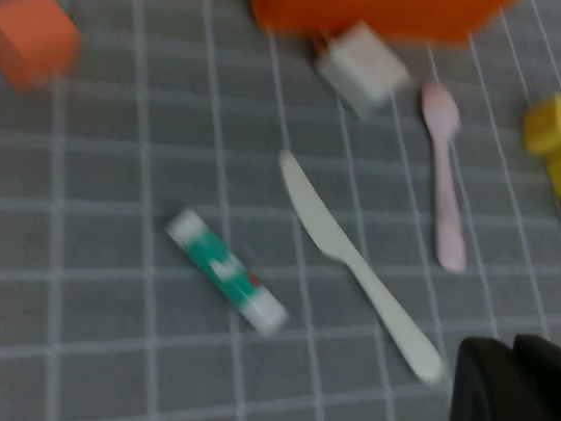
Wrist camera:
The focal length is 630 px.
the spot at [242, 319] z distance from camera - 366 millimeters
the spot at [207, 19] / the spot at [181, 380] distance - 253 millimeters
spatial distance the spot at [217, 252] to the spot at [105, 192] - 73 millimeters
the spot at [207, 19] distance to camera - 447 millimeters
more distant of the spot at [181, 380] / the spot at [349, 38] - the spot at [349, 38]
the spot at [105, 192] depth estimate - 357 millimeters
